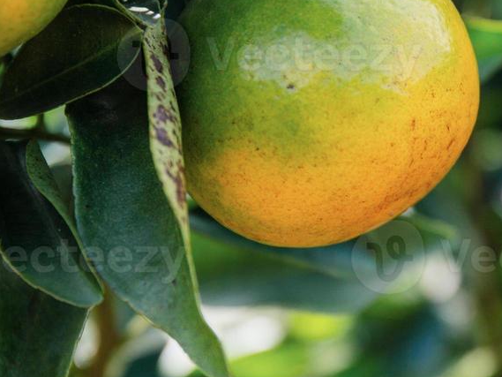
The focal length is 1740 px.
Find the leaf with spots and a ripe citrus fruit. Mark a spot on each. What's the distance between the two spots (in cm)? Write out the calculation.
Leaf with spots: at (164, 120), depth ~ 35.5 cm
Ripe citrus fruit: at (321, 92), depth ~ 38.3 cm
Offset in the image plane ~ 3.1 cm
Depth offset = 38.3 - 35.5 = 2.8 cm
Total distance = sqrt(offset in the image plane**2 + depth offset**2) = sqrt(3.1**2 + 2.8**2) = 4.2 cm
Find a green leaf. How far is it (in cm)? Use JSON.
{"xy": [137, 222], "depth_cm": 37.5}
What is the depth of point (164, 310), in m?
0.360
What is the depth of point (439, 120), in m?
0.399
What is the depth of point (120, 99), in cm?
40.2
